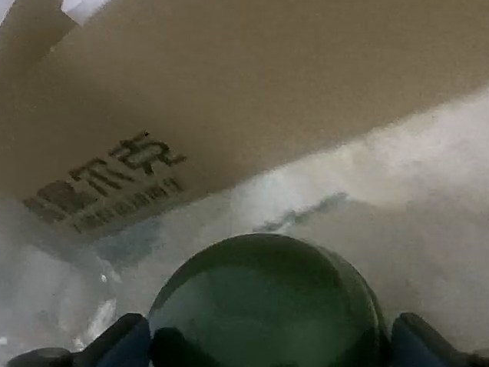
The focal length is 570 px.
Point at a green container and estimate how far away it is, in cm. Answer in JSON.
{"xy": [269, 344], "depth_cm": 12.1}
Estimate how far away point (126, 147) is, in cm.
26.1
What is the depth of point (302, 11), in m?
0.182
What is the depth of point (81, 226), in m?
0.337
